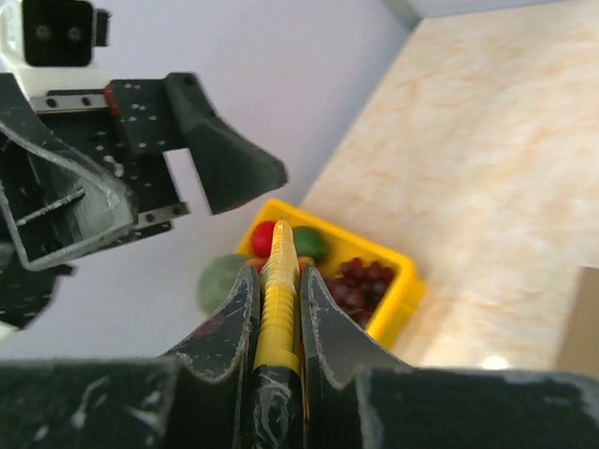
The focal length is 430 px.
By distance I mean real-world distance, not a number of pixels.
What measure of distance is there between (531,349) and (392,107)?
0.485 m

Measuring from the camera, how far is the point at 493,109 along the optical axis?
0.593 meters

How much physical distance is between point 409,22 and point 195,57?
17.46 inches

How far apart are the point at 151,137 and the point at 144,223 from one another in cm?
5.6

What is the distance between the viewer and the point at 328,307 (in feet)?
0.344

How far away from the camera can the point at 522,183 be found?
1.673 ft

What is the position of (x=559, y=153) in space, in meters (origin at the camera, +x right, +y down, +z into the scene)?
(0.302, -0.083, 0.493)

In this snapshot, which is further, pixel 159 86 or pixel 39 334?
pixel 39 334

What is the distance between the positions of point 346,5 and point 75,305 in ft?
2.422

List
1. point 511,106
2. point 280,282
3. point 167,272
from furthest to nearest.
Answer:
1. point 167,272
2. point 511,106
3. point 280,282

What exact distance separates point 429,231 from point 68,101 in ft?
1.502

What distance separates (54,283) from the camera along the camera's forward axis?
323 mm

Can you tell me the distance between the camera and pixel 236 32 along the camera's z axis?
72.4 centimetres

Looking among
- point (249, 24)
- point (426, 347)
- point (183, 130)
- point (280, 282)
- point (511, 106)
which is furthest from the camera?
point (249, 24)

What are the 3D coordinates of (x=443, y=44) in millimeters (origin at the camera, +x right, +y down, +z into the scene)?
(253, -318, 744)

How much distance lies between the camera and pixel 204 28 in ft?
2.294

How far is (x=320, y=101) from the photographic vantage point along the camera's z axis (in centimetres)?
83.7

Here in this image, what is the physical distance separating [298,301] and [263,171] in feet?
0.462

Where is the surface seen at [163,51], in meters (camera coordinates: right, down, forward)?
(-0.221, -0.280, 0.682)

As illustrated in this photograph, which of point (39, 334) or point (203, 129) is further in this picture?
point (39, 334)

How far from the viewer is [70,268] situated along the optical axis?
33.2 centimetres

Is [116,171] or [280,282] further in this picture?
[116,171]

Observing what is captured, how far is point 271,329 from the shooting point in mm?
102
